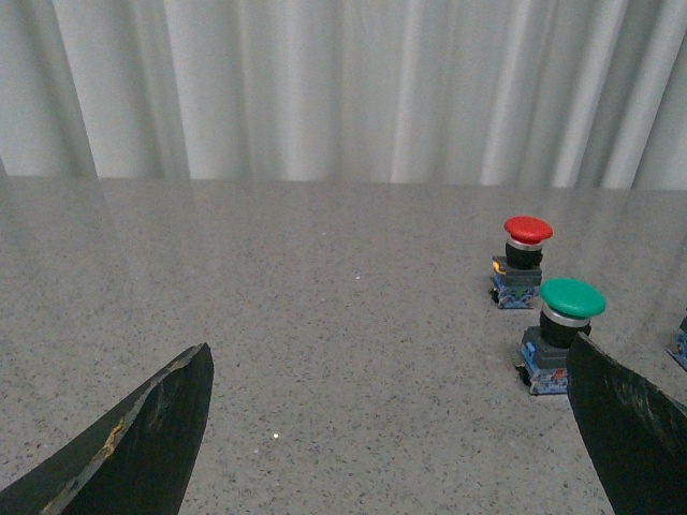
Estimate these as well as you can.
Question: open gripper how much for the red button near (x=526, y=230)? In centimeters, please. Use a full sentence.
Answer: Measured across, the red button near (x=526, y=230) comes to 3.7 cm.

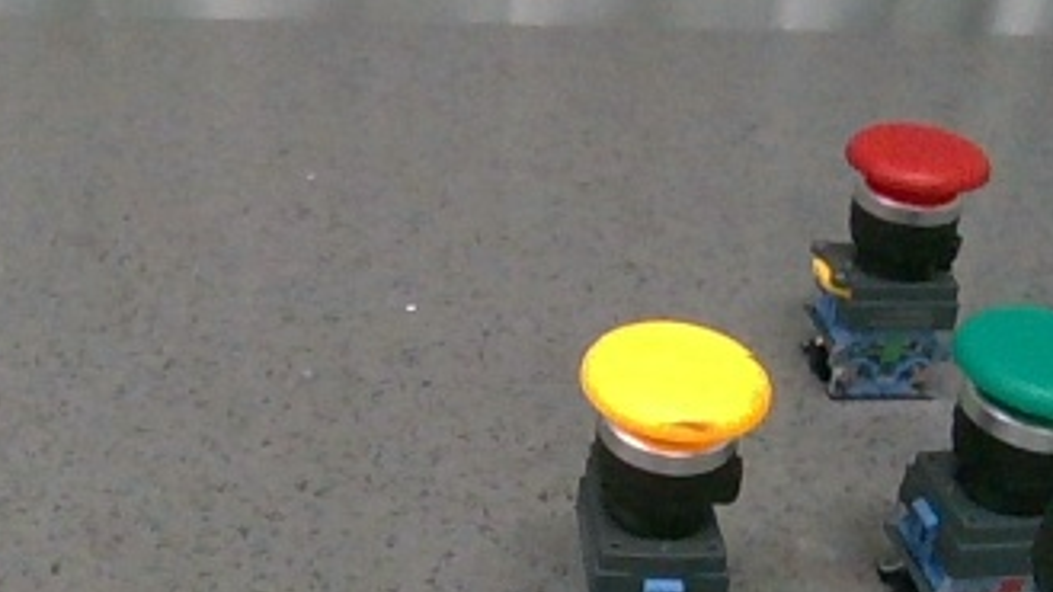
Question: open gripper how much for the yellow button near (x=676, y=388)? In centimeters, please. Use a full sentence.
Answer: Measured across, the yellow button near (x=676, y=388) comes to 3.8 cm.

